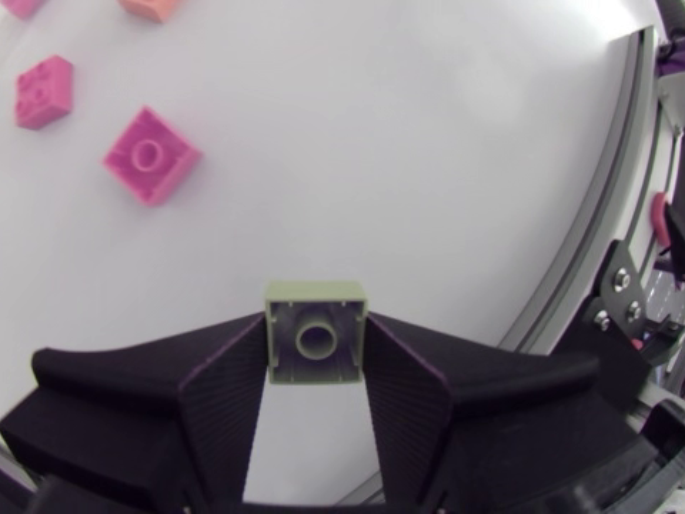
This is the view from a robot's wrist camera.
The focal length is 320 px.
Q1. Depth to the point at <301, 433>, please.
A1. 16.9 cm from the camera.

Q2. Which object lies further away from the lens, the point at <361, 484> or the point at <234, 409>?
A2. The farther one is the point at <361, 484>.

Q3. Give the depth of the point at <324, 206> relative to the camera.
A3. The point at <324, 206> sits about 14.9 cm away.

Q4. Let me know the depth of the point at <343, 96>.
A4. I'd say 14.2 cm.

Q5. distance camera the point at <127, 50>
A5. It's about 11.5 cm away.

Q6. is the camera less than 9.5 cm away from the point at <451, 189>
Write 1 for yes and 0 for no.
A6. 0

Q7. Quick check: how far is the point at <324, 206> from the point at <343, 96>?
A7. Just about 5.5 cm.

